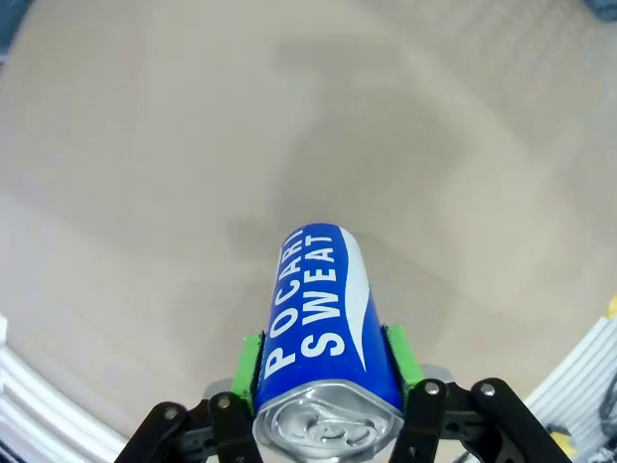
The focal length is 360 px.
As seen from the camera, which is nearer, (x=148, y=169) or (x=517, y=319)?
(x=148, y=169)

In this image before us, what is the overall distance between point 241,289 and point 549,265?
24.5 cm

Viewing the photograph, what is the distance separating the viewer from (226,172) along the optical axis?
236 mm

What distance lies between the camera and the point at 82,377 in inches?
11.69

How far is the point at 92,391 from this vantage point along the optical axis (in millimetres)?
302

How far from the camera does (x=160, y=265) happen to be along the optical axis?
257 millimetres

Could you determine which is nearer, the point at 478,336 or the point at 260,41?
the point at 260,41

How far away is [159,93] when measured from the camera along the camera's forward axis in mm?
222

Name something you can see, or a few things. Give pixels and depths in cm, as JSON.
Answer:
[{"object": "can", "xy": [316, 323], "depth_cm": 12.1}]

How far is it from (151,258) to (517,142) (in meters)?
0.282

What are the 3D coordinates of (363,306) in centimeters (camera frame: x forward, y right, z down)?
(13.5, 2.1, 2.9)

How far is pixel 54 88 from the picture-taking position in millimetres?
221

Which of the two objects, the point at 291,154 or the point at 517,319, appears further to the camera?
the point at 517,319

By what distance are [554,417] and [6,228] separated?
818mm

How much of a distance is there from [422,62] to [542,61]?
96 millimetres

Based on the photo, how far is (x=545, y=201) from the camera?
230 millimetres

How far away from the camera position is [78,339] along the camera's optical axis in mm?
283

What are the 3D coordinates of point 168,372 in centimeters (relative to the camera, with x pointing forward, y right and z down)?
(28.6, -12.6, 12.3)
